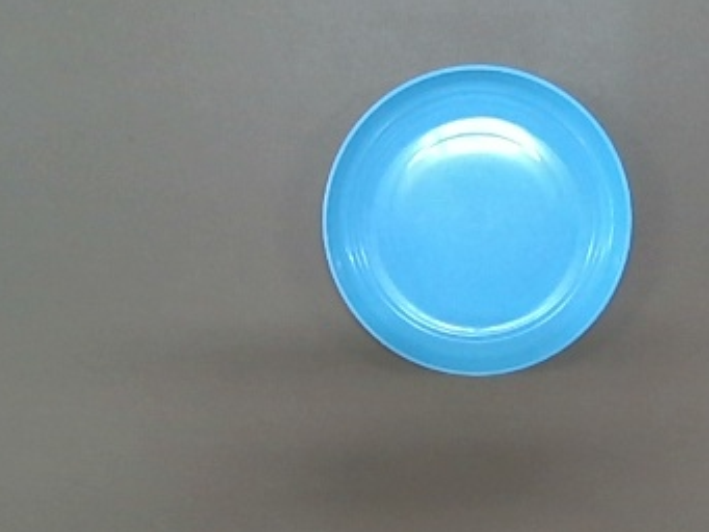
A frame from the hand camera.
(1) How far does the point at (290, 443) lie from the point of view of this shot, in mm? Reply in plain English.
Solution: The distance between the camera and the point at (290, 443) comes out to 567 mm.
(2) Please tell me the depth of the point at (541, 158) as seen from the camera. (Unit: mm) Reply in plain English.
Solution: From the lens, the point at (541, 158) is about 520 mm away.
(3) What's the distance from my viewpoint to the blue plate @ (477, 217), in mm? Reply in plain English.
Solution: From the lens, the blue plate @ (477, 217) is about 530 mm away.
